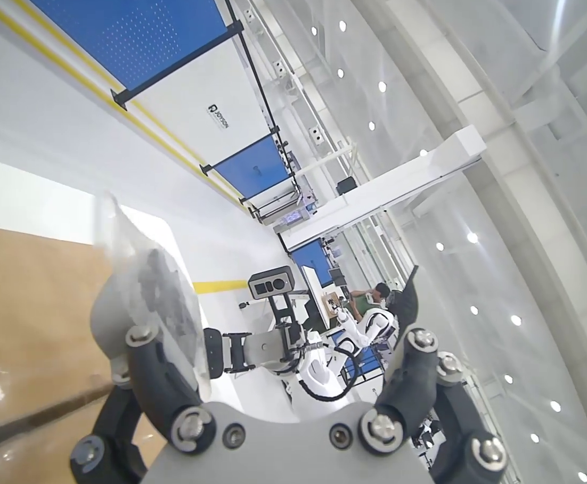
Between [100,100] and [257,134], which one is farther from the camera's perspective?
[257,134]

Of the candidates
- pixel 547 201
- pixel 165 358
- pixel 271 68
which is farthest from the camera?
pixel 271 68

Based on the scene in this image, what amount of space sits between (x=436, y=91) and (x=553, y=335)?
207.96 inches

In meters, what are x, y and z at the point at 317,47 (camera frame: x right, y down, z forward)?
(0.629, -5.145, 6.851)

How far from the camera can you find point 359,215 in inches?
219.58

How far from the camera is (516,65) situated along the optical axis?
3.814 meters

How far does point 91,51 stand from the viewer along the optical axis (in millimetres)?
1656

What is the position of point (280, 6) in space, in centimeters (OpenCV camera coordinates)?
(-35.2, -610.9, 660.5)

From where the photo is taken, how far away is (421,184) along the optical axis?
4.962 metres

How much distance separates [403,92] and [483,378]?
22.636 feet

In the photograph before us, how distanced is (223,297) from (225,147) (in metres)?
1.861

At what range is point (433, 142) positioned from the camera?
519.3cm

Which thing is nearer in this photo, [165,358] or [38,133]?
[165,358]

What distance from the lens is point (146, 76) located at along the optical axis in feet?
6.498

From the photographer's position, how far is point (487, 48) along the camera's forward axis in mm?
4053

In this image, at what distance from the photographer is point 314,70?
6969 mm

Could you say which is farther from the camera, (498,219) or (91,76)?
(498,219)

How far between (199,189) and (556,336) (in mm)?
6837

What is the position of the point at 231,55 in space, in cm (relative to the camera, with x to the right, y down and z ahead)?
(-50.5, -152.2, 209.7)

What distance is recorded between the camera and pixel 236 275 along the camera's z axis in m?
3.002

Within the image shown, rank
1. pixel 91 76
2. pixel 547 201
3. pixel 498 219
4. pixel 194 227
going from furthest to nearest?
pixel 498 219
pixel 547 201
pixel 194 227
pixel 91 76

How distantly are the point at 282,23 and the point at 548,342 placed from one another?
9534mm

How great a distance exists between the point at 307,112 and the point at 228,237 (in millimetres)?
4778
